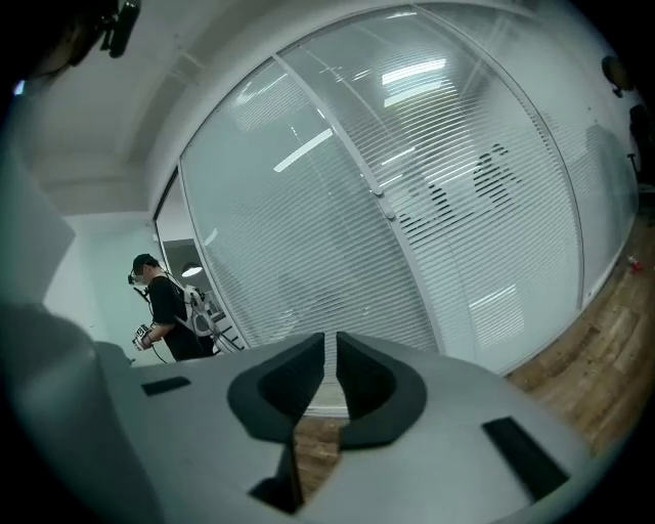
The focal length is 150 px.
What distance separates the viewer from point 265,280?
2.677 ft

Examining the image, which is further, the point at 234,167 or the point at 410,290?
the point at 234,167

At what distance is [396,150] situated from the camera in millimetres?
511

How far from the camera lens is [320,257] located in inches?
27.42

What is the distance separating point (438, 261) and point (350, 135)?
24.97 inches

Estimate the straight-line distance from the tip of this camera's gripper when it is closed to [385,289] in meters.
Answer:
0.590

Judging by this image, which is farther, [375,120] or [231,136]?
[231,136]

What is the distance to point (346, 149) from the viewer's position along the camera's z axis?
574 millimetres

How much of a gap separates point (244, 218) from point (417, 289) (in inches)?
36.83

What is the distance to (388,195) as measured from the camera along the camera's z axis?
0.553 meters

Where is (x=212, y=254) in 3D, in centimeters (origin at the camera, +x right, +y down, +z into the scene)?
(-80.4, -3.7, 92.7)

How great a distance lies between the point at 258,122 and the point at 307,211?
63.9 cm

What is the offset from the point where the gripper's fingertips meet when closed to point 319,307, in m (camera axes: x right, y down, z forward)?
(-0.035, 0.185, 0.639)

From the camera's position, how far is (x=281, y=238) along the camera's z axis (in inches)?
29.06

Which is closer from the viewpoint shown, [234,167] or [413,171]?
[413,171]

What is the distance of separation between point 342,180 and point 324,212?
0.154 meters

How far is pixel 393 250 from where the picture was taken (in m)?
0.598

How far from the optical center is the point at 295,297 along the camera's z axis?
2.549 ft

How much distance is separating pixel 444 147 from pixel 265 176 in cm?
82.4

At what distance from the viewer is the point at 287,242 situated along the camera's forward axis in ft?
2.402

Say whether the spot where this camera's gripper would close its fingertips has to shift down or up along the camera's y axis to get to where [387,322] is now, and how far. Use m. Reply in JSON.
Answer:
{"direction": "down", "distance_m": 0.238}

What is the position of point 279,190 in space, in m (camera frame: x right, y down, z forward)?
(-0.234, -0.335, 0.697)

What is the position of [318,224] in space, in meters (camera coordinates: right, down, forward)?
(-0.042, -0.155, 0.671)

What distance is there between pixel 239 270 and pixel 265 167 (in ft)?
1.994

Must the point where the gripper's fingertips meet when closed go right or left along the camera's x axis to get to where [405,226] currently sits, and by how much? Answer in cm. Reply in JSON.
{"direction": "right", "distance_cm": 30.7}
